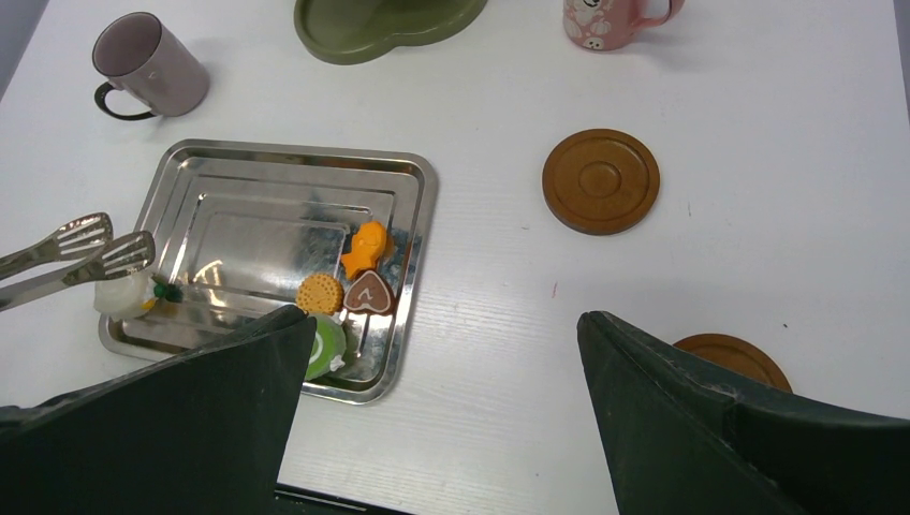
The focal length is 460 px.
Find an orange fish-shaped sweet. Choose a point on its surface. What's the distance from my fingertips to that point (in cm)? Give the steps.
Where the fingertips would meet: at (443, 312), depth ≈ 14.9 cm
Orange fish-shaped sweet: at (368, 241), depth ≈ 46.1 cm
Forward = object depth − fingertip depth = 46.1 − 14.9 = 31.2 cm
Right of the fingertips ≈ -8.0 cm
Down from the fingertips ≈ -3.2 cm
Straight-line distance = √(forward² + right² + down²) = √(31.2² + (-8.0)² + (-3.2)²) = 32.4 cm
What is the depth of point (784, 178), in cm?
42.2
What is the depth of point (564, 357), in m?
0.413
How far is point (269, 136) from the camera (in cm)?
54.9
